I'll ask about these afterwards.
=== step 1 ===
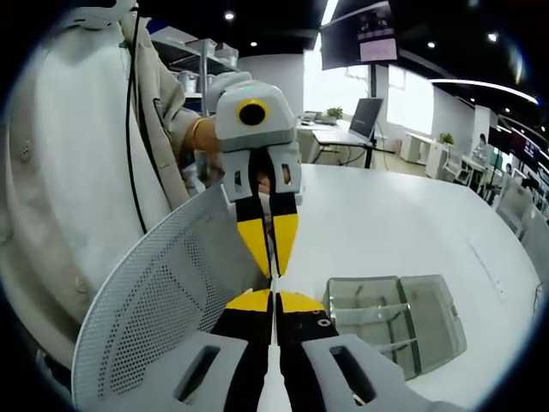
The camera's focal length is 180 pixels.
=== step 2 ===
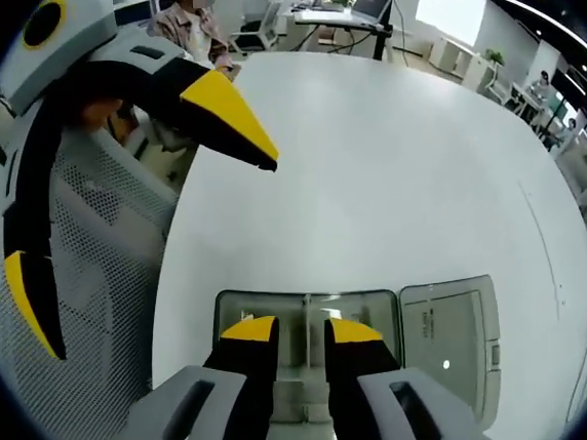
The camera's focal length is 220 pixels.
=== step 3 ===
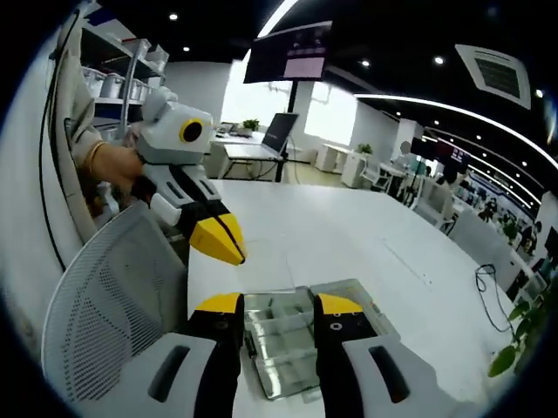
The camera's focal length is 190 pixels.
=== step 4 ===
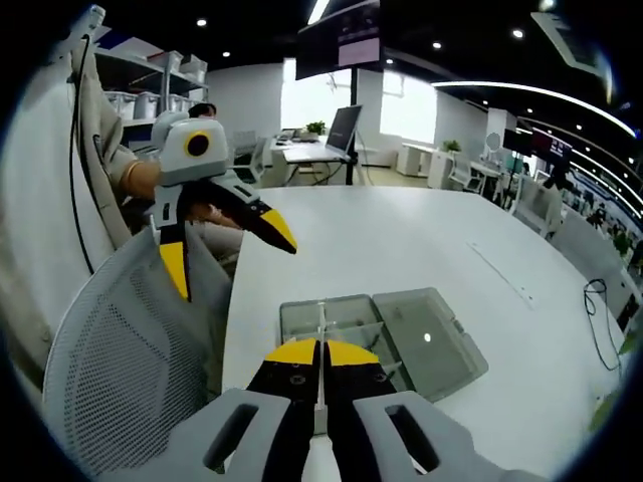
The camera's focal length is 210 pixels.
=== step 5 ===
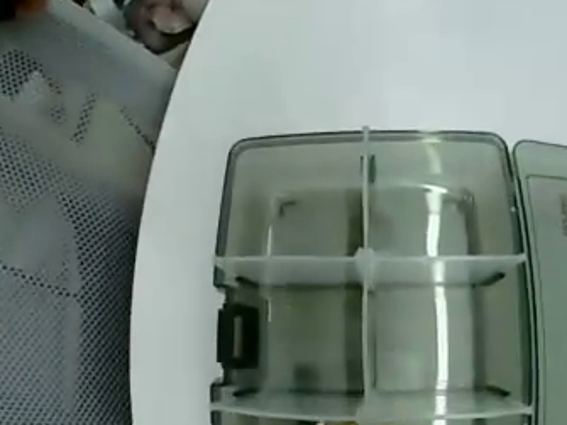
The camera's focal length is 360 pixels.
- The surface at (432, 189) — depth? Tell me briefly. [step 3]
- Measured from the camera, the surface at (432, 189) is 5.0ft away.
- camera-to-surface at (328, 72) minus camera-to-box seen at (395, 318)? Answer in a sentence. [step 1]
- The additional distance from the camera to the surface at (328, 72), beyond the box seen at (395, 318), is 10.8ft.
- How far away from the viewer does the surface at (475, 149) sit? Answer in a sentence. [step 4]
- The z-distance from the camera to the surface at (475, 149) is 14.6ft.
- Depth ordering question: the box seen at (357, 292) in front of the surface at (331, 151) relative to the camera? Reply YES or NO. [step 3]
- YES
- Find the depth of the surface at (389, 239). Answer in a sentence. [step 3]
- Seen from the camera, the surface at (389, 239) lies at a depth of 1.9ft.
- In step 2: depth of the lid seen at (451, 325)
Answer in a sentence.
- Relative to the camera, the lid seen at (451, 325) sits at a depth of 0.4ft.
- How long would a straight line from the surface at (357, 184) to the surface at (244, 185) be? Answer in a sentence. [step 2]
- The straight-line distance between the surface at (357, 184) and the surface at (244, 185) is 0.4ft.
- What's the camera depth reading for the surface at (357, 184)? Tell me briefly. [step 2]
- The surface at (357, 184) sits 0.7ft from the camera.
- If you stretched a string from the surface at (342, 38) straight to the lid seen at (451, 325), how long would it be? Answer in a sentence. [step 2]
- The 3D distance between the surface at (342, 38) and the lid seen at (451, 325) comes to 11.9ft.
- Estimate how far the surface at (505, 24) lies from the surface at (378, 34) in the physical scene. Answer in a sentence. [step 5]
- As the crow flies, the surface at (378, 34) to the surface at (505, 24) is 0.3ft.
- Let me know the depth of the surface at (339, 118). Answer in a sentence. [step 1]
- The camera sees the surface at (339, 118) at a depth of 9.5ft.
